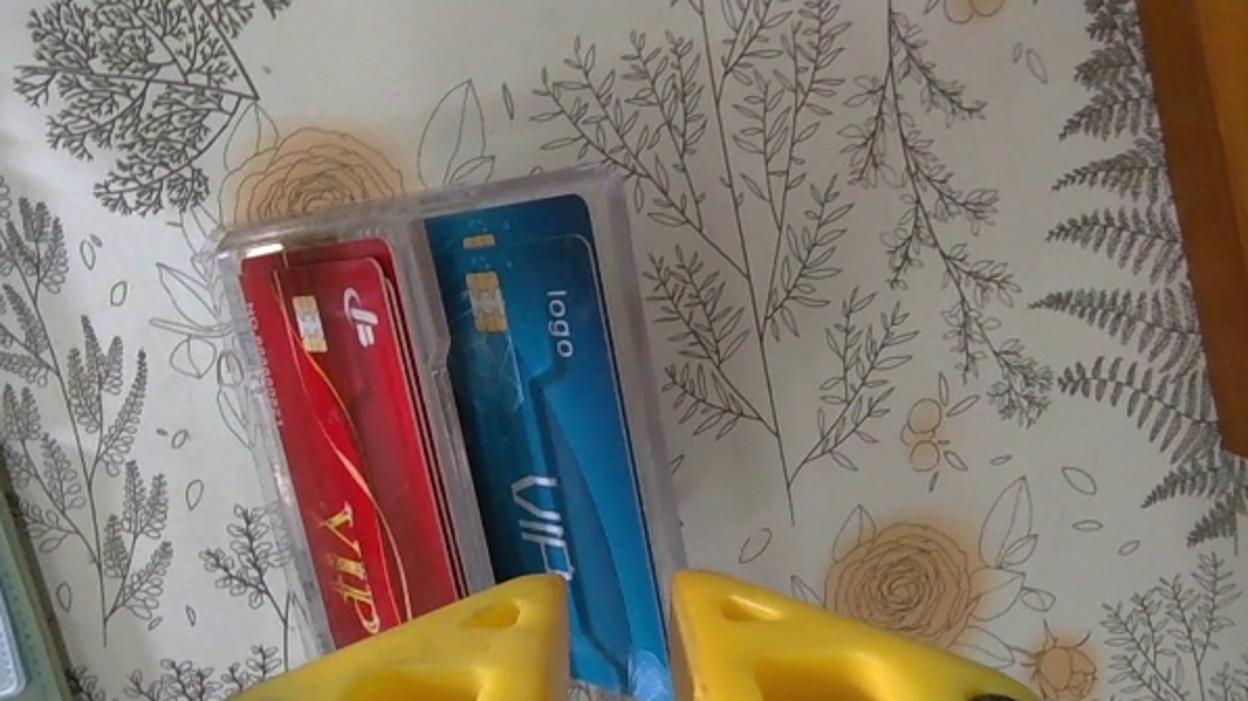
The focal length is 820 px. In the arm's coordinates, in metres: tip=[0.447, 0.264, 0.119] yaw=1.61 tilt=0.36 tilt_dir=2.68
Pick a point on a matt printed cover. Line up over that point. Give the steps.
Matt printed cover: at (814, 74)
Where the gripper would land: (567, 471)
Error right in the image ≈ 0.067 m
Error up in the image ≈ 0.075 m
Image right, in the arm's axes = (cos(yaw), sin(yaw)) = (cos(1.61), sin(1.61)) = (-0.039, 0.999)
Image up, in the arm's axes = (-sin(yaw), cos(yaw)) = (-0.999, -0.039)
Move = error right · image right + error up · image up = 0.067 · (-0.039, 0.999) + 0.075 · (-0.999, -0.039) = (-0.078, 0.064) m
Goal = tip + move = (0.447, 0.264) + (-0.078, 0.064) = (0.369, 0.328) m
Distance to move = √((-0.078)² + 0.064²) = 0.101 m
Lined up already (within 0.02 m)? 0.101 ≥ 0.02, so no
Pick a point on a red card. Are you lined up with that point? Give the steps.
Red card: at (357, 449)
Where the gripper would land: (567, 471)
Error right in the image ≈ -0.038 m
Error up in the image ≈ 0.000 m
Image right, in the arm's axes = (cos(yaw), sin(yaw)) = (cos(1.61), sin(1.61)) = (-0.039, 0.999)
Image up, in the arm's axes = (-sin(yaw), cos(yaw)) = (-0.999, -0.039)
Move = error right · image right + error up · image up = -0.038 · (-0.039, 0.999) + 0.000 · (-0.999, -0.039) = (0.001, -0.038) m
Goal = tip + move = (0.447, 0.264) + (0.001, -0.038) = (0.448, 0.226) m
Distance to move = √(0.001² + (-0.038)²) = 0.038 m
Lined up (within 0.02 m)? 0.038 ≥ 0.02, so no
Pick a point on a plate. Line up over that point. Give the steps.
Plate: at (1211, 74)
Where the gripper would land: (567, 471)
Error right in the image ≈ 0.159 m
Error up in the image ≈ 0.074 m
Image right, in the arm's axes = (cos(yaw), sin(yaw)) = (cos(1.61), sin(1.61)) = (-0.039, 0.999)
Image up, in the arm's axes = (-sin(yaw), cos(yaw)) = (-0.999, -0.039)
Move = error right · image right + error up · image up = 0.159 · (-0.039, 0.999) + 0.074 · (-0.999, -0.039) = (-0.080, 0.156) m
Goal = tip + move = (0.447, 0.264) + (-0.080, 0.156) = (0.367, 0.420) m
Distance to move = √((-0.080)² + 0.156²) = 0.175 m
Lined up already (within 0.02 m)? 0.175 ≥ 0.02, so no
